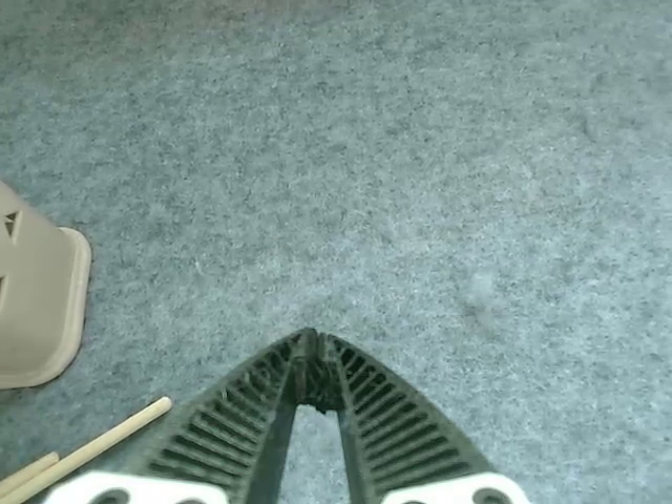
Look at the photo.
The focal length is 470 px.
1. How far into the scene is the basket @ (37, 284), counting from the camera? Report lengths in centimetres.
About 18.2 centimetres.
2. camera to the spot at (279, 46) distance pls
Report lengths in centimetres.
About 26.8 centimetres.
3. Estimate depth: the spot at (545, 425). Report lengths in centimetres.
About 17.2 centimetres.
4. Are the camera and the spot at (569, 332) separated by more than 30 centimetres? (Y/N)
N.
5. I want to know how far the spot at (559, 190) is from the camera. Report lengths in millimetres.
About 215 millimetres.
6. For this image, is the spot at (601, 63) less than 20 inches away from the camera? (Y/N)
Y.
